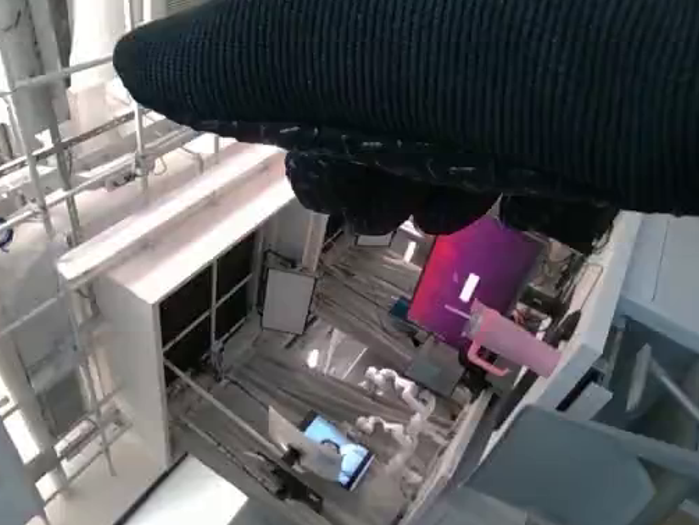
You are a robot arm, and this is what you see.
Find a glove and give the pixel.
521,78

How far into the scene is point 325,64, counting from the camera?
7.3 centimeters

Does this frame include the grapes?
no

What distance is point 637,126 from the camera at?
5.7 centimeters

